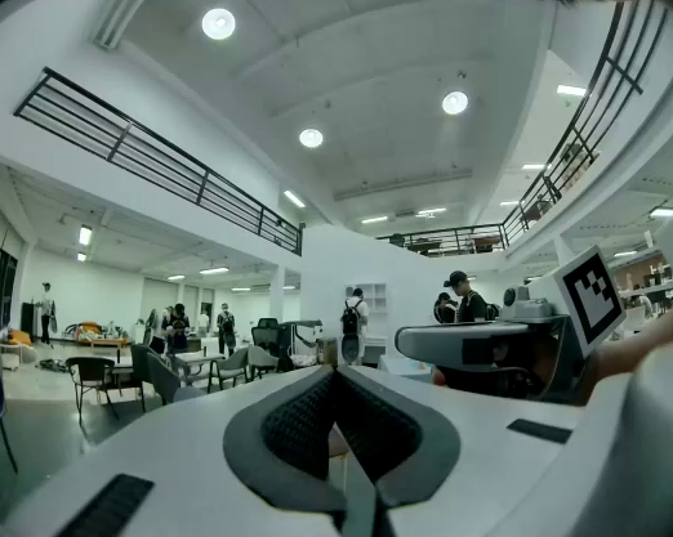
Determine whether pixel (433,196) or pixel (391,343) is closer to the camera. Pixel (391,343).
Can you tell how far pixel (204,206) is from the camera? ~3.05 m.
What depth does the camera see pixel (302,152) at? ~5.80 m.
